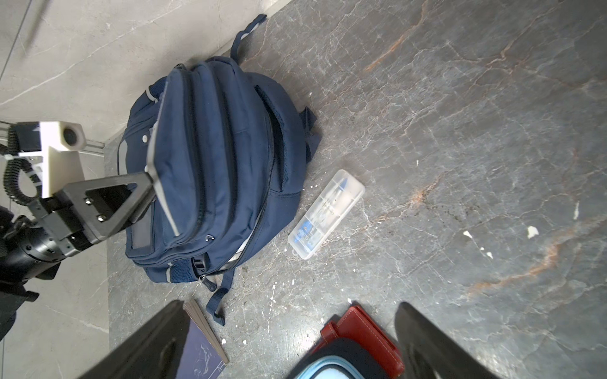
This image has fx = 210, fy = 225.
Seen from the camera, to align the gripper with the zip slider, should I move the gripper right or left?
Left
Would a small rightward step of the gripper, as seen by the wrist camera, shrink its side-to-side gap to the zip slider?
No
